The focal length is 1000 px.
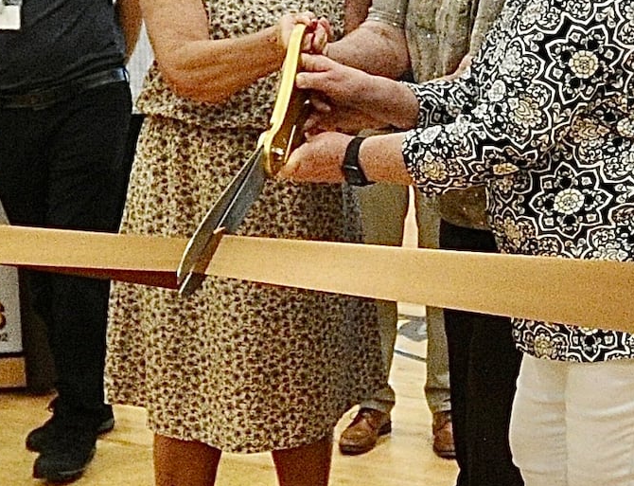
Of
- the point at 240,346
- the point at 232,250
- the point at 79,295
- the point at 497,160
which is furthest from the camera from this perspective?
the point at 79,295

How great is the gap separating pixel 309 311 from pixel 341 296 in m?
0.06

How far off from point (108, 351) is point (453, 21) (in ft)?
2.58

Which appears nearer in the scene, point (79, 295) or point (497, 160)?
point (497, 160)

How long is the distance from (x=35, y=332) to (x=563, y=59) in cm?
242

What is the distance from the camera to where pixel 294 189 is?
160 centimetres

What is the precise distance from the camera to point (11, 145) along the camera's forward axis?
97.8 inches

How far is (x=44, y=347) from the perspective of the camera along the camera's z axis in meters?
3.18

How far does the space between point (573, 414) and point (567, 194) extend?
0.89 feet

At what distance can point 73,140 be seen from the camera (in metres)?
2.44

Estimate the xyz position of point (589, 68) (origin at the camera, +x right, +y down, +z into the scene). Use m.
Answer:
(0.30, -0.19, 1.05)

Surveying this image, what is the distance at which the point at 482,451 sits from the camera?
1549mm

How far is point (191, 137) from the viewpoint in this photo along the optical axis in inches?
63.1

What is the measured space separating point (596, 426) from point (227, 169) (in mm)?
717

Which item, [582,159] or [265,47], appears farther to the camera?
[265,47]

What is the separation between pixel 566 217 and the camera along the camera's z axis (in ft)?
3.75

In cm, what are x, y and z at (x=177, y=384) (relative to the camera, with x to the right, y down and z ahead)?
(-22, 23, 167)

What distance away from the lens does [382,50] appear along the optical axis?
1540 millimetres

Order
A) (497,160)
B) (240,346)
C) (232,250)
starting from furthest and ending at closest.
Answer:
1. (240,346)
2. (232,250)
3. (497,160)

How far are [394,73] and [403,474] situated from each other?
1177 millimetres

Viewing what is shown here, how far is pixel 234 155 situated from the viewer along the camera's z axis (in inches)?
62.5

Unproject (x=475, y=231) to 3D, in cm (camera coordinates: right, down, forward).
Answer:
(24, -2, 151)
